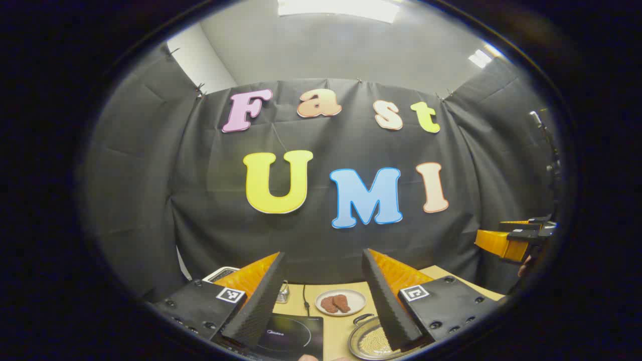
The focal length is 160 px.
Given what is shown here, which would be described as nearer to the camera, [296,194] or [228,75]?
[296,194]

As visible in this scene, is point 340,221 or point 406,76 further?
point 406,76

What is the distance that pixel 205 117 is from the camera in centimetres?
75.9

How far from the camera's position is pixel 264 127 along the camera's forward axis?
77.7 cm

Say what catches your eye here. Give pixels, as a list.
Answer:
- table [346,329]

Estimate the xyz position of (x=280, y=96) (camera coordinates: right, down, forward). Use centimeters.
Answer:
(-24.5, -60.1, 82.7)

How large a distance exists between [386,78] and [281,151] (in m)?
1.874

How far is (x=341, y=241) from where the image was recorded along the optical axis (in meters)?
0.733

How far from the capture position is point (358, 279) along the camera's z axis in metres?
0.709

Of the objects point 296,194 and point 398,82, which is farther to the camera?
point 398,82

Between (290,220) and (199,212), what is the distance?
51.5 centimetres

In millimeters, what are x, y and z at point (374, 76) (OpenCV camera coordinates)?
(698, -1546, 1540)

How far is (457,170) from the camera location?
0.760m

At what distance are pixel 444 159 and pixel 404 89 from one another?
64.7 centimetres

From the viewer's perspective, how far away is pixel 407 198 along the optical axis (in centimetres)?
74.2

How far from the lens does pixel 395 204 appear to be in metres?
0.742

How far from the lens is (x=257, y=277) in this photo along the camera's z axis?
0.304 ft

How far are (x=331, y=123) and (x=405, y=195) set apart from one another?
1.885ft
